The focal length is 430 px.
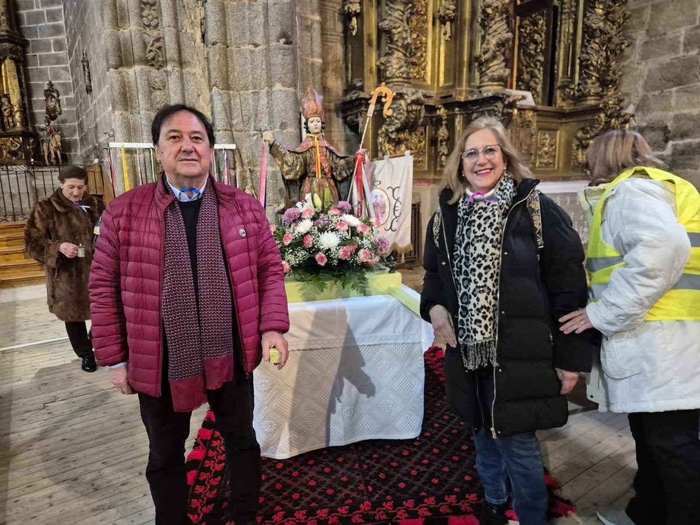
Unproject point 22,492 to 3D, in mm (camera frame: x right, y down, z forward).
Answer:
(-1773, 1243, 2340)

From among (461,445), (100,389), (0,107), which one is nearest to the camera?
(461,445)

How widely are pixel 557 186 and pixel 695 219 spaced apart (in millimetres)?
4216

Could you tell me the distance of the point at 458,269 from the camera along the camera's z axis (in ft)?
5.58

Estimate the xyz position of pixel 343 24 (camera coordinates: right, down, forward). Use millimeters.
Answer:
(-76, -2690, 4879)

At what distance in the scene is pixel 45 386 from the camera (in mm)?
3574

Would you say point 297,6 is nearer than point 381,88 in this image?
No

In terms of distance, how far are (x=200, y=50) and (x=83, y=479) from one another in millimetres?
4035

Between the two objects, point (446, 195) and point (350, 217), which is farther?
point (350, 217)

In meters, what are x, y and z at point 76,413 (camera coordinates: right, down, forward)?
(-2.00, 1.10, 3.15)

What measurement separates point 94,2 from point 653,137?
23.6ft

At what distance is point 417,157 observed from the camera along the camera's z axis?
4.95 meters

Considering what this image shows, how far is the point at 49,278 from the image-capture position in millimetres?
3562

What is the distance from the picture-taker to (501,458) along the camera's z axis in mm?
1846

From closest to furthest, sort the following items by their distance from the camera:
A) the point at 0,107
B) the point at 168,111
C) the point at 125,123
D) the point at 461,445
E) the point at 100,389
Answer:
the point at 168,111, the point at 461,445, the point at 100,389, the point at 125,123, the point at 0,107

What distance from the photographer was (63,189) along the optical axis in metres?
3.46

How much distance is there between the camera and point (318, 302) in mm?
2602

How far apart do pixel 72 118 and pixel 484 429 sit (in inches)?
411

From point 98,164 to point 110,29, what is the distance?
11.6ft

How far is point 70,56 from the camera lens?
8.75 m

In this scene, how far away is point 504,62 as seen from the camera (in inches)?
193

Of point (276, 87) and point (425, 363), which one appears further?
point (276, 87)

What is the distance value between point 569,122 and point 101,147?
21.8 ft
